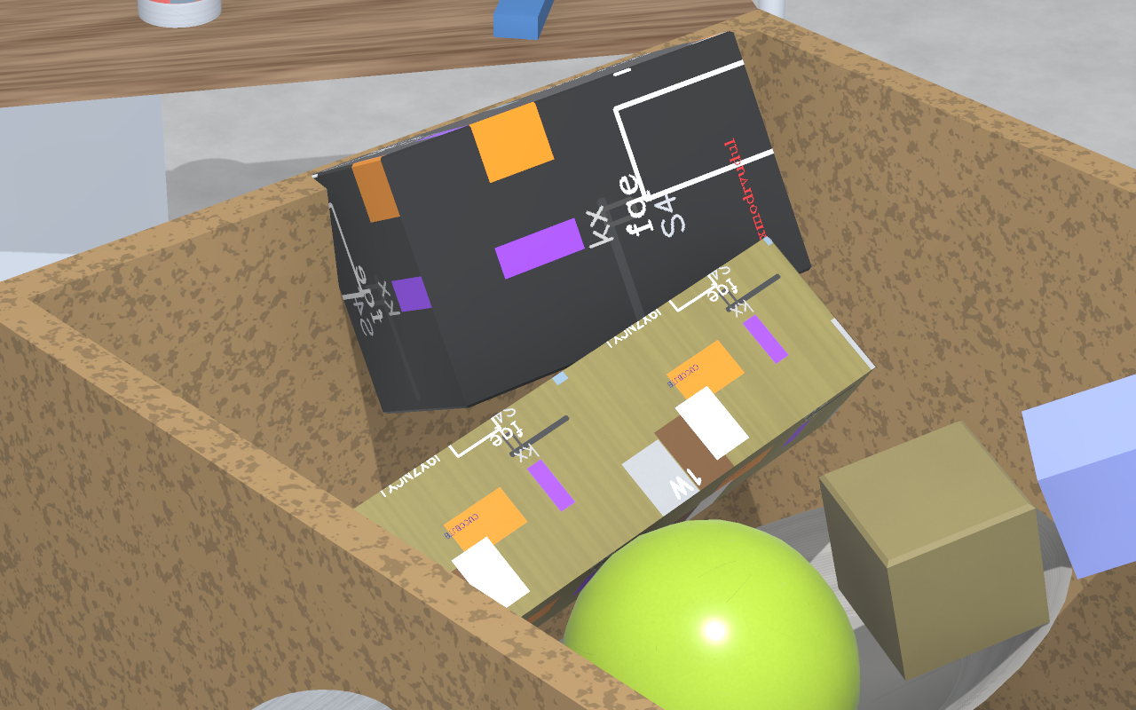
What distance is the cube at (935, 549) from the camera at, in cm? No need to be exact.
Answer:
85
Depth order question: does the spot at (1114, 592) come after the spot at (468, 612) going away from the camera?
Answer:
yes
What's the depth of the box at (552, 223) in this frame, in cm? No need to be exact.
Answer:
92
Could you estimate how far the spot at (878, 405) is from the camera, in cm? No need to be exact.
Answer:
105
